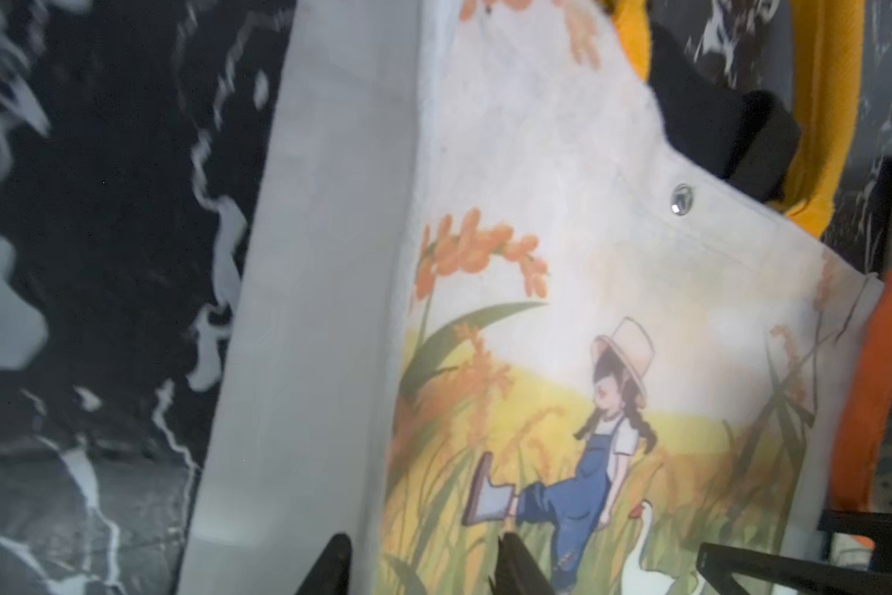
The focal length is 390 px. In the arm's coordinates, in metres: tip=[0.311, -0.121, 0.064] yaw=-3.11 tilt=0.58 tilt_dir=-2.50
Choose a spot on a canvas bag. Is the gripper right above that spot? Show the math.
Canvas bag: at (548, 293)
Where the gripper would land: (358, 462)
Offset right in the picture ~ 0.060 m
Offset up in the picture ~ 0.055 m
Picture right, in the arm's axes = (cos(yaw), sin(yaw)) = (cos(-3.11), sin(-3.11)) = (-1.000, -0.032)
Picture up, in the arm's axes = (-sin(yaw), cos(yaw)) = (0.032, -1.000)
Move = offset right * picture right + offset up * picture up = 0.060 * (-1.000, -0.032) + 0.055 * (0.032, -1.000) = (-0.058, -0.057) m
Goal = tip + move = (0.311, -0.121) + (-0.058, -0.057) = (0.253, -0.178) m
Length of the move = sqrt((-0.058)**2 + (-0.057)**2) = 0.081 m
Lined up (within 0.02 m)? 0.081 >= 0.02, so no
